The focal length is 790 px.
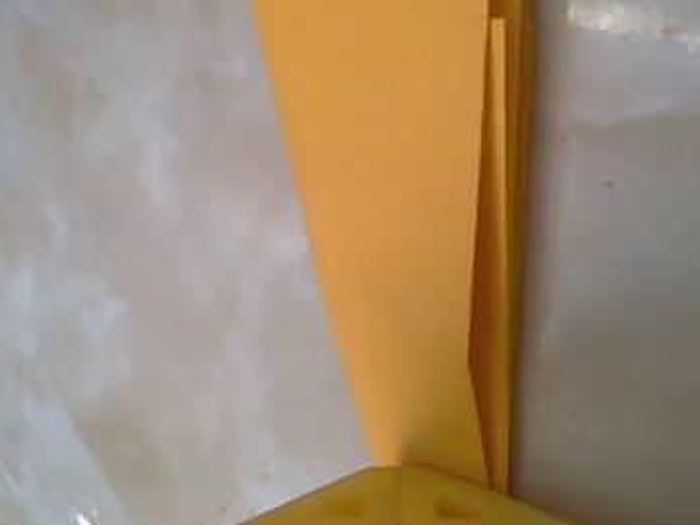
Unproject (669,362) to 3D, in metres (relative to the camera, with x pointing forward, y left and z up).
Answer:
(0.071, -0.030, -0.009)

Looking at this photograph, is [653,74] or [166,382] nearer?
[653,74]

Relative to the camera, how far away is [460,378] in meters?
0.08

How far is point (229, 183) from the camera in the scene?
10.9 cm

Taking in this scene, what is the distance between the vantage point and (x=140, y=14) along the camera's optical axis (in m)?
0.12

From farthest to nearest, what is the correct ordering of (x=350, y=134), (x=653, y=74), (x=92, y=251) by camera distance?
(x=92, y=251) > (x=350, y=134) > (x=653, y=74)

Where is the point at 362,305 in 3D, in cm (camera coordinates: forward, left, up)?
(9.2, -0.2, -0.5)

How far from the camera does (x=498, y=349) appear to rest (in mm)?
81

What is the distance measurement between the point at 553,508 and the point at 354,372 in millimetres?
27

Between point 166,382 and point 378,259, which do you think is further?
point 166,382

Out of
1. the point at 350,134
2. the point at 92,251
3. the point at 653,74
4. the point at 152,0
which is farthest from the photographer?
the point at 92,251

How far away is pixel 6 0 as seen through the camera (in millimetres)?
142

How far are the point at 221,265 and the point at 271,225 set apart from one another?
0.01 meters

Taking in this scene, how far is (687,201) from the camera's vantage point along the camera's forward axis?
0.07 m

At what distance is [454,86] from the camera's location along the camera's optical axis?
7.7 centimetres

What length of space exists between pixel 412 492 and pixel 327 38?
0.05 metres

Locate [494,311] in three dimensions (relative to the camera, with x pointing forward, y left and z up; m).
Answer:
(0.080, -0.015, -0.005)

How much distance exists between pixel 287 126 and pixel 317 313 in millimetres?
24

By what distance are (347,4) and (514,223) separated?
0.100 ft

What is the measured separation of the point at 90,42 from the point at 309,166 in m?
0.06

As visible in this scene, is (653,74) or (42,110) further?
(42,110)

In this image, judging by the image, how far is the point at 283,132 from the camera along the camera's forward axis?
0.10 m

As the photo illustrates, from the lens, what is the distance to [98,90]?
12.7 centimetres
